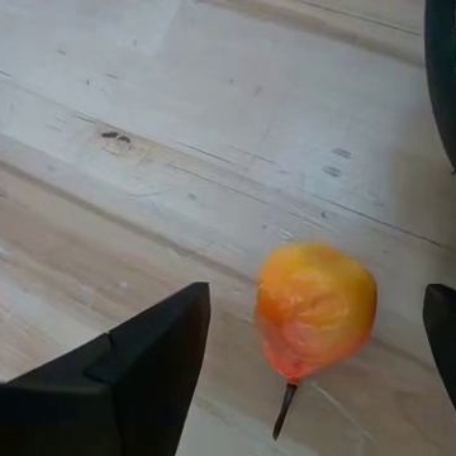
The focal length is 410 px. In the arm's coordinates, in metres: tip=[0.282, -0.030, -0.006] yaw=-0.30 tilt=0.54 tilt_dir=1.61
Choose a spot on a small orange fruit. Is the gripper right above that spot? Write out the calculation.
Small orange fruit: at (314, 310)
Where the gripper would land: (320, 300)
Error right in the image ~ 0.000 m
Error up in the image ~ -0.002 m
Image right, in the arm's axes = (cos(yaw), sin(yaw)) = (cos(-0.30), sin(-0.30)) = (0.955, -0.296)
Image up, in the arm's axes = (-sin(yaw), cos(yaw)) = (0.296, 0.955)
Move = error right * image right + error up * image up = 0.000 * (0.955, -0.296) + (-0.002) * (0.296, 0.955) = (-0.001, -0.002) m
Goal = tip + move = (0.282, -0.030) + (-0.001, -0.002) = (0.281, -0.032) m
Length of the move = sqrt((-0.001)**2 + (-0.002)**2) = 0.002 m
Lined up (within 0.02 m)? 0.002 < 0.02, so yes
